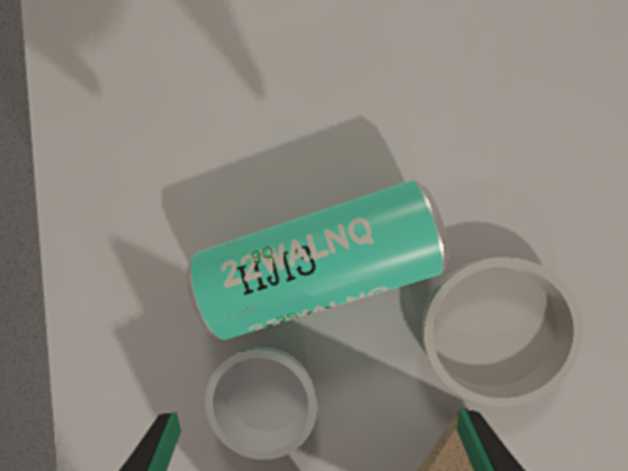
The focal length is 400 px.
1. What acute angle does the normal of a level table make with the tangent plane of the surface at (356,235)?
Roughly 73 deg
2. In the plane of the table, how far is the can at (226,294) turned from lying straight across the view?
Roughly 18 deg
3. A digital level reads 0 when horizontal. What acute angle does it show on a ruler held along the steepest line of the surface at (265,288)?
Roughly 9 deg
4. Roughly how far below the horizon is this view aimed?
Roughly 86 deg
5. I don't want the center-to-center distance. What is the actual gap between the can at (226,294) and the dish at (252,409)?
Roughly 1.1 centimeters
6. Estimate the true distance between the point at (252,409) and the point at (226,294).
Roughly 9.4 centimeters
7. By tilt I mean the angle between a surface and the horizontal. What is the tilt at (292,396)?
Roughly 0 deg
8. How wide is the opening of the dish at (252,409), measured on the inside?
Roughly 5.8 centimeters
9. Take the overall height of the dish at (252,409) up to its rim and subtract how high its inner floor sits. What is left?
Roughly 1.8 centimeters
